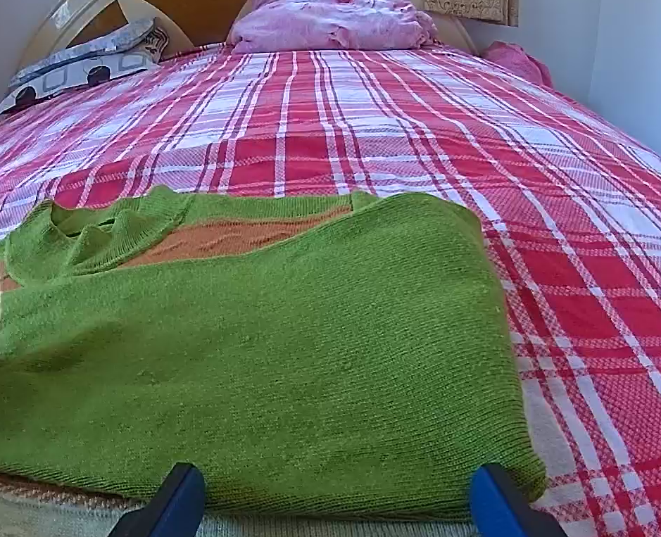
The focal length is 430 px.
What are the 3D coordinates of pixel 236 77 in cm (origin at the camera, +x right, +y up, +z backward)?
(-16.5, 35.1, -71.1)

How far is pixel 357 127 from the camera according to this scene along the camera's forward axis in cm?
39.6

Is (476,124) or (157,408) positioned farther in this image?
(476,124)

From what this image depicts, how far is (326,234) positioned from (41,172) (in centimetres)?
39.0

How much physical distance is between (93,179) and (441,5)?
4.810 ft

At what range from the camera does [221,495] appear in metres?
0.105

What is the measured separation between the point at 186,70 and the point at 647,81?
5.074 ft

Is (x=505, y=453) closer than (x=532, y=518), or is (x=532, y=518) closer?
(x=532, y=518)

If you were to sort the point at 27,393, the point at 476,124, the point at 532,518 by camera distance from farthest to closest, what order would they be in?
1. the point at 476,124
2. the point at 27,393
3. the point at 532,518

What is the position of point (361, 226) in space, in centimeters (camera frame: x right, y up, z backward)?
(1.4, 2.0, -20.3)

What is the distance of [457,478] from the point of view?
10.5 centimetres

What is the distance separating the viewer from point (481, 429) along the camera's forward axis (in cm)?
11.3

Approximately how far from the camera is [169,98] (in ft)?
2.034

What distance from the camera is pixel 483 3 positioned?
131.2 centimetres

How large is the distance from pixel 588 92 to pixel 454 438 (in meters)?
1.928

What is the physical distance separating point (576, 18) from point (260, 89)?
60.54 inches

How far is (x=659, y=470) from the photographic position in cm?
10.8

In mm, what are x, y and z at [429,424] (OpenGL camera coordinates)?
(30, -46, -120)

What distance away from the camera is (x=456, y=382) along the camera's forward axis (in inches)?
5.00

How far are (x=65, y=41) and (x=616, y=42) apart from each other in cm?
214.3

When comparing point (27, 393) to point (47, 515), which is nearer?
point (47, 515)

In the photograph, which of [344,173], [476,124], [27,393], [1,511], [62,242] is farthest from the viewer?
[476,124]

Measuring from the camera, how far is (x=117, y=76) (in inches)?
45.06
